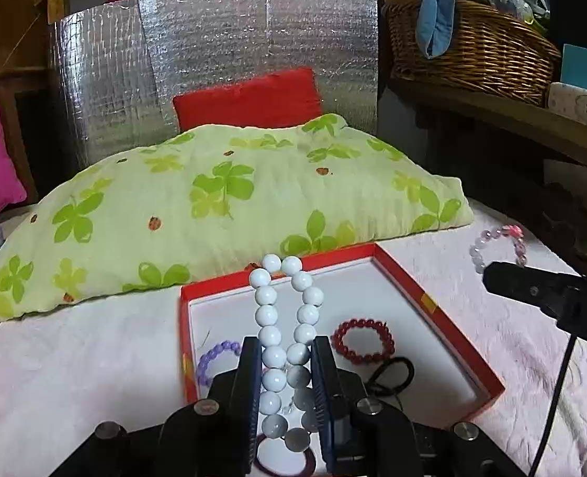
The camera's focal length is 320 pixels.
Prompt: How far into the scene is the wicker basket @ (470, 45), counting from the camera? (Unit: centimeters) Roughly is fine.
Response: 53 centimeters

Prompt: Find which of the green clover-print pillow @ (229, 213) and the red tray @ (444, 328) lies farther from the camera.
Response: The green clover-print pillow

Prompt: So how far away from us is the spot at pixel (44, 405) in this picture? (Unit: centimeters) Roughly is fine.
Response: 24 centimeters

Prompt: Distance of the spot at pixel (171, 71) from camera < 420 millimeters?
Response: Nope

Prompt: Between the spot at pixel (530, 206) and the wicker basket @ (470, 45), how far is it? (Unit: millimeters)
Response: 493 millimeters

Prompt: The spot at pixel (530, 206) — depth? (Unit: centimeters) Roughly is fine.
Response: 75 centimeters

